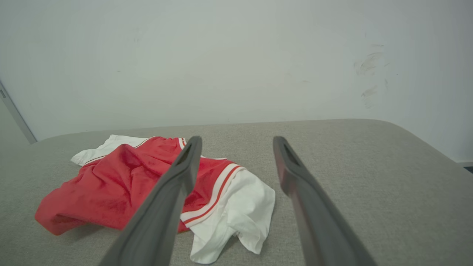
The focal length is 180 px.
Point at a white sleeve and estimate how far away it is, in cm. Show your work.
Pixel: (240, 218)
Endpoints: (215, 210), (261, 249)
Size in pixels = sqrt((261 - 215)**2 + (249 - 210)**2) = 60 px
Real size ~ 6.5 cm
Distance = focal length * real size / size in pixels = 180 * 6.5 / 60 = 19.5 cm
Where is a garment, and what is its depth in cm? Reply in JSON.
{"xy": [99, 198], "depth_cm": 22.3}
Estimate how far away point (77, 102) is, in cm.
71.4
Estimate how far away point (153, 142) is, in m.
0.402
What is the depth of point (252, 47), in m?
0.560
